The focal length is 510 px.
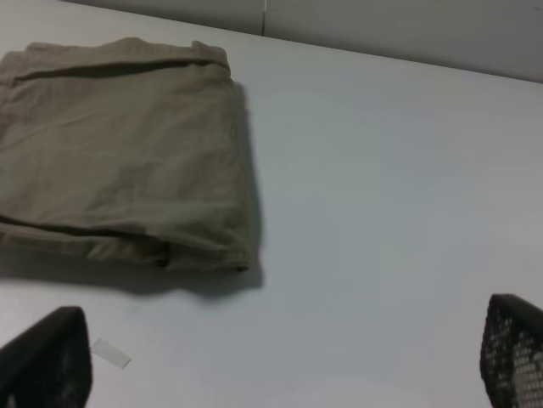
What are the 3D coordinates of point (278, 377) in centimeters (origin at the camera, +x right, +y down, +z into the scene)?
(0.6, 11.7, 35.3)

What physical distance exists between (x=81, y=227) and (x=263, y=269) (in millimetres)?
141

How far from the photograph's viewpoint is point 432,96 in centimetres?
59.7

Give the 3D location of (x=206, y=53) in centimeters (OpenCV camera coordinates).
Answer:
(-6.4, -15.5, 52.2)

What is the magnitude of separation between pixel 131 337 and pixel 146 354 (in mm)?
17

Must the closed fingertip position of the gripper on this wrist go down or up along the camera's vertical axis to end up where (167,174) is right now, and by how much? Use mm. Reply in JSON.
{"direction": "up", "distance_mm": 57}

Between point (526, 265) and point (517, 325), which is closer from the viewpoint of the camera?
point (517, 325)

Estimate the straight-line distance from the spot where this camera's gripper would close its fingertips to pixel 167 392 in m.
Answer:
0.25

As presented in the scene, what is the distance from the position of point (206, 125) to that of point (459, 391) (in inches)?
11.72

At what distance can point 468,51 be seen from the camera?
0.64 metres

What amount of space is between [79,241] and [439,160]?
1.169 feet

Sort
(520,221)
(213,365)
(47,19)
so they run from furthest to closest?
(47,19) → (520,221) → (213,365)

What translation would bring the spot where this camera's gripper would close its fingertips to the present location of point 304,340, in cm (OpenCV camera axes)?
(2.1, 6.7, 25.5)

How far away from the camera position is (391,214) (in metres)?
0.47

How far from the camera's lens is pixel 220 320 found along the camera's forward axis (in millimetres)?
377

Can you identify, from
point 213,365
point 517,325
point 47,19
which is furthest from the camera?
point 47,19

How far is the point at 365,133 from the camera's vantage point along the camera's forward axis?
0.54 meters

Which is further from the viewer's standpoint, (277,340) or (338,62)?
(338,62)

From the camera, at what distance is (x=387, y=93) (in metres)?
0.59

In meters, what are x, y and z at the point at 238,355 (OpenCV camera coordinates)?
(-0.022, 0.104, 0.361)

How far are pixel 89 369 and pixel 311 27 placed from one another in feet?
1.94

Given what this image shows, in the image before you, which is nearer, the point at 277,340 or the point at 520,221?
the point at 277,340

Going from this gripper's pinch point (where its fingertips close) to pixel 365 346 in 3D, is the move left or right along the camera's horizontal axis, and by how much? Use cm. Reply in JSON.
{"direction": "right", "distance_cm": 6.6}

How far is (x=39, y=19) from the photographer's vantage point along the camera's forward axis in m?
0.61

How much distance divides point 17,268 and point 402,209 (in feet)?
1.07

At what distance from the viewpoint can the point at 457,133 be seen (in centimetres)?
55.7

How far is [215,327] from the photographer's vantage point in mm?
373
